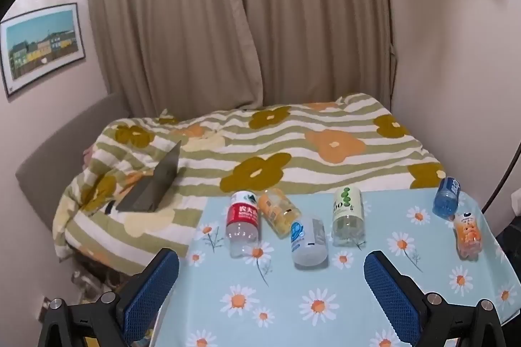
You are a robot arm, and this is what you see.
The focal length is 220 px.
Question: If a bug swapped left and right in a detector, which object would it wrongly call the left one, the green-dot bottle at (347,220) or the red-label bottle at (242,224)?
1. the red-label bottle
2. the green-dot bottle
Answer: 2

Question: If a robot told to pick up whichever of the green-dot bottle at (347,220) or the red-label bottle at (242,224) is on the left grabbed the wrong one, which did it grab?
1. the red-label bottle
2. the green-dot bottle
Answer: 2

